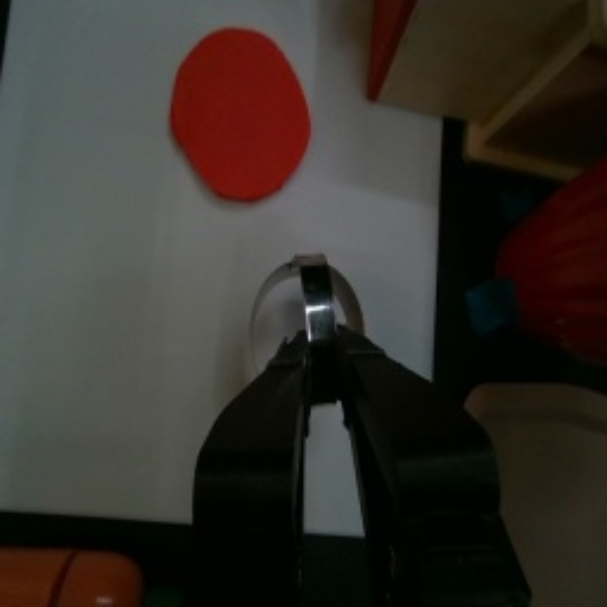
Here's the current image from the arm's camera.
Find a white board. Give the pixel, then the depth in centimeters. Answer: (96, 333), 22cm
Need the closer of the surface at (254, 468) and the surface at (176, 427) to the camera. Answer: The surface at (254, 468).
